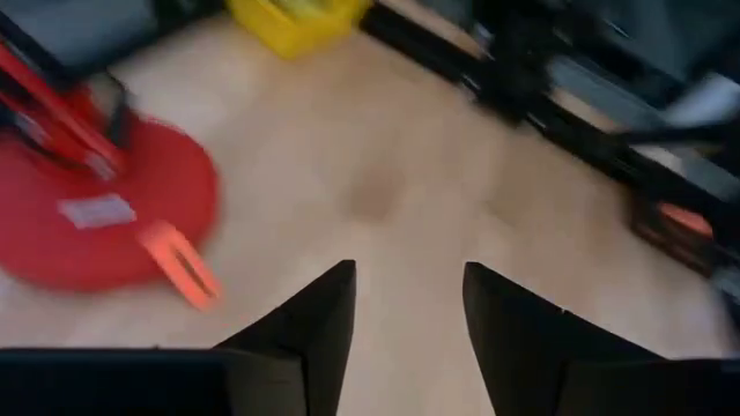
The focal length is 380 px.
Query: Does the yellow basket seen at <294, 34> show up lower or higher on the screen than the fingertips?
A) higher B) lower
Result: A)
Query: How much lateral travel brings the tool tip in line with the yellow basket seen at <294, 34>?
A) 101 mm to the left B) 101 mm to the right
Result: A)
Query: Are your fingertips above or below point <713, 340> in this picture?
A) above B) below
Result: A)
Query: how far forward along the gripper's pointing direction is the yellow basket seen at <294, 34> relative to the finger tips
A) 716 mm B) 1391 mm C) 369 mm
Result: C)
